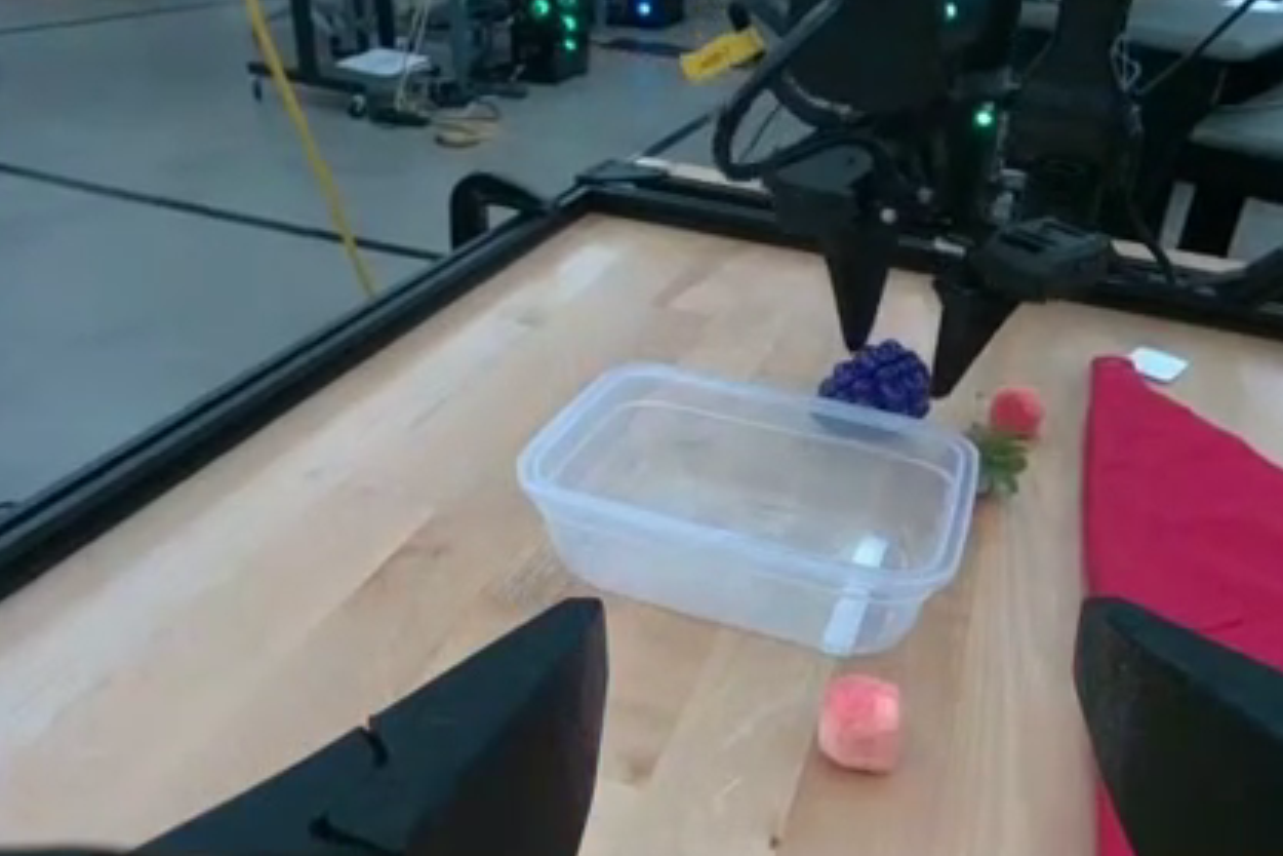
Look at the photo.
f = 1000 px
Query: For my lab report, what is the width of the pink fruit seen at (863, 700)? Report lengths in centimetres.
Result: about 2.6 centimetres
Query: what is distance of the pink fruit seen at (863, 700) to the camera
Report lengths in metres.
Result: about 0.327 metres
